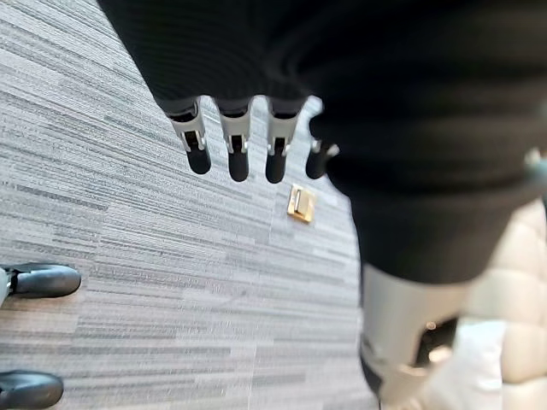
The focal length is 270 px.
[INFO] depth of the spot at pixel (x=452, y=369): 100 cm
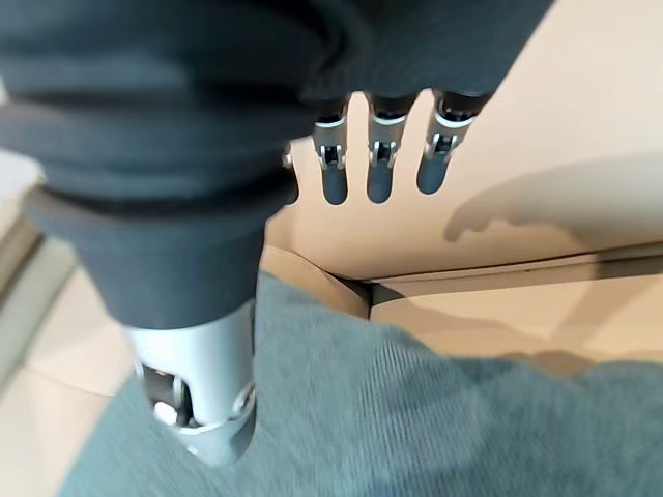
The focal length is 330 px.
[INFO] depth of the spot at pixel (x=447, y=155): 15 cm
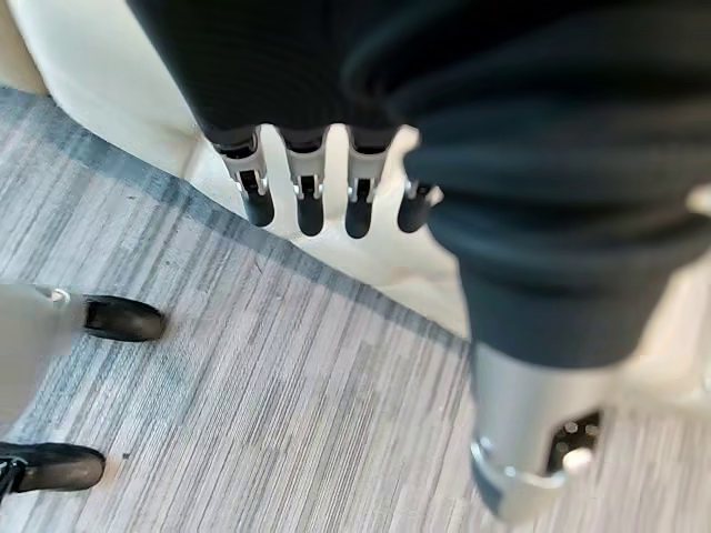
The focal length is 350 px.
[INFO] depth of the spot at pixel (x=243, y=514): 66 cm
